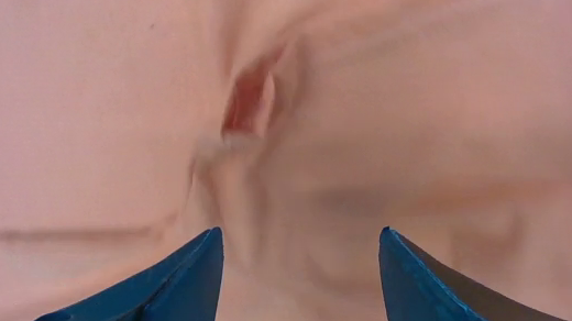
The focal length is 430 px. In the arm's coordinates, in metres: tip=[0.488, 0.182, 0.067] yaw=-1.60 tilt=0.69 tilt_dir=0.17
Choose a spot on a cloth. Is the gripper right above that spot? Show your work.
Cloth: pixel (303, 85)
Going straight down, the gripper lands at: (316, 209)
Gap right in the image ≈ -0.006 m
Gap up in the image ≈ 0.054 m
Image right, in the arm's axes = (cos(yaw), sin(yaw)) = (cos(-1.60), sin(-1.60)) = (-0.029, -1.000)
Image up, in the arm's axes = (-sin(yaw), cos(yaw)) = (1.000, -0.029)
Move = gap right × image right + gap up × image up = -0.006 × (-0.029, -1.000) + 0.054 × (1.000, -0.029) = (0.054, 0.004) m
New position = tip + move = (0.488, 0.182) + (0.054, 0.004) = (0.542, 0.186) m
Distance to move = √(0.054² + 0.004²) = 0.054 m
Lined up (within 0.02 m)? 0.054 ≥ 0.02, so no
